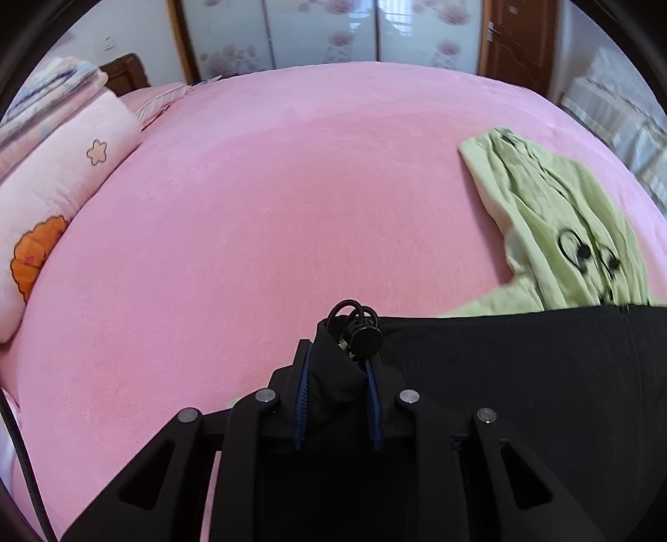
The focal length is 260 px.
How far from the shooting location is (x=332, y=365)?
99mm

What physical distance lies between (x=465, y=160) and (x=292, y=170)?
7.73 inches

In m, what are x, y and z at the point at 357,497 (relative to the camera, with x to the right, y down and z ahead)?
(0.012, 0.101, 0.090)

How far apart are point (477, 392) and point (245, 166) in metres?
0.305

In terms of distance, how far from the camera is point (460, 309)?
151mm

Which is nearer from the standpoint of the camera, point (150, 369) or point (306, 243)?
point (150, 369)

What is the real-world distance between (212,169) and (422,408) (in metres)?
0.322

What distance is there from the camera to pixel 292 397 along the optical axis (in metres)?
0.079

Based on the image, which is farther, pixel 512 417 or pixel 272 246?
pixel 272 246

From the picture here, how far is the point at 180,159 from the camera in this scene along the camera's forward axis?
30.8 centimetres

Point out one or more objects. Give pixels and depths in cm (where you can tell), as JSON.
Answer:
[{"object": "black cord toggle", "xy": [365, 338]}, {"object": "pink bed", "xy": [271, 209], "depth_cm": 21.4}]

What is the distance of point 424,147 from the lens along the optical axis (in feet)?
0.864

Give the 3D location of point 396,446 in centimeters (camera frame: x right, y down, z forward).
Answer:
(2.0, 4.9, 6.4)

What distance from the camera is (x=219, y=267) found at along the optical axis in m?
0.180

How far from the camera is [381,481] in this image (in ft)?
0.299

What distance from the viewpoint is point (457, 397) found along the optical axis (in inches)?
4.52

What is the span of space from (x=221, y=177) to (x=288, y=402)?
265mm

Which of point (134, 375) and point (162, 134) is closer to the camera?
point (134, 375)
